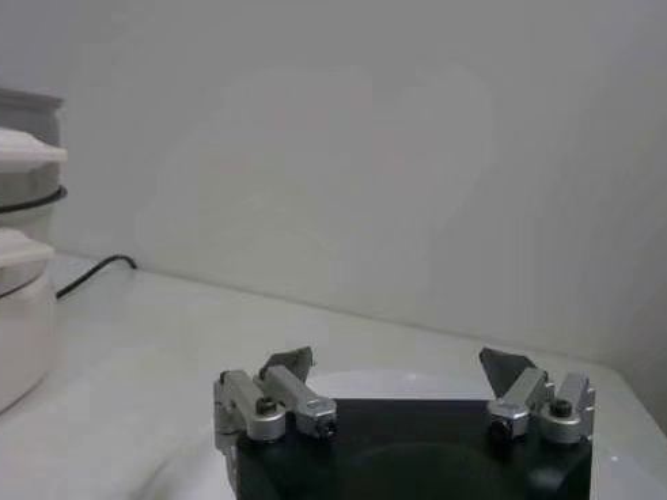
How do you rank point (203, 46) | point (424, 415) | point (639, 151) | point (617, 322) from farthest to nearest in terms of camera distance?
1. point (203, 46)
2. point (617, 322)
3. point (639, 151)
4. point (424, 415)

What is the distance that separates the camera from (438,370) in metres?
0.47

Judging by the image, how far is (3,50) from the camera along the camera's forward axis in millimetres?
675

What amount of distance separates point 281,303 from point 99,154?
0.34 m

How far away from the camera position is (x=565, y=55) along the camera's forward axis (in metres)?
0.45

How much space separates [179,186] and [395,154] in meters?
0.30

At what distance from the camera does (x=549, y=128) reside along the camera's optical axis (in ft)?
1.55

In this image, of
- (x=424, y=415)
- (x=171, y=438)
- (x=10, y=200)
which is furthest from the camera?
(x=171, y=438)

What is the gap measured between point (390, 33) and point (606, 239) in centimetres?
34.1

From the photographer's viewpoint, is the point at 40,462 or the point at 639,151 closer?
the point at 40,462

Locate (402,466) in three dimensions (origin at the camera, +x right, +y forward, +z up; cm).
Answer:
(2.0, 12.6, -6.2)

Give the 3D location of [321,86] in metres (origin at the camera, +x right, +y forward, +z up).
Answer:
(-0.013, 0.537, 0.196)

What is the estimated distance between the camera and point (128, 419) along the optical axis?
347mm

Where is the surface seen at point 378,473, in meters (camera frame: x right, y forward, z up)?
(0.013, 0.124, -0.063)

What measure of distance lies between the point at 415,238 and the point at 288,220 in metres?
0.17

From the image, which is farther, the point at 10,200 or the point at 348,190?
the point at 348,190

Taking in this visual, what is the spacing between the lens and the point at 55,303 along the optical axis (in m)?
0.39

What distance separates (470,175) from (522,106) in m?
0.09

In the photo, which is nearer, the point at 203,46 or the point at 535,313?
the point at 535,313

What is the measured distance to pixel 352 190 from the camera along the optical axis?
553 mm

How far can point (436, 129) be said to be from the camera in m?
0.51

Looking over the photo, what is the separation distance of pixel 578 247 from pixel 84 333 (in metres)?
0.54

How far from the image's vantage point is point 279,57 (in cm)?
54.6
